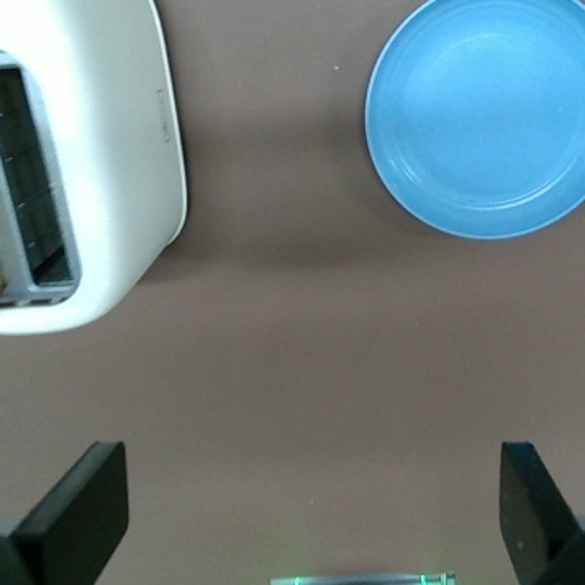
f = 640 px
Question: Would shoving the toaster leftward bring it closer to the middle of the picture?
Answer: no

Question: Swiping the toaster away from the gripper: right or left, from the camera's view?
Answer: left

